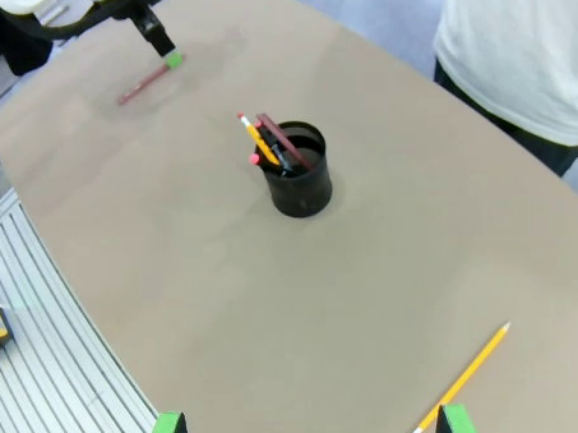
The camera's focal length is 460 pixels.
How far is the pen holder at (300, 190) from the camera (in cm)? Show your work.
Actual size ~ 11.8 cm
Edge pixels: (285, 123), (304, 216)
Size in pixels = sqrt((304 - 285)**2 + (216 - 123)**2) = 95 px
Distance from the camera = focal length * actual size / size in pixels = 460 * 11.8 / 95 = 57.1 cm
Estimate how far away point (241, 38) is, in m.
0.719
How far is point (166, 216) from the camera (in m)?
0.623
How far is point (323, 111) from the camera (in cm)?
64.6
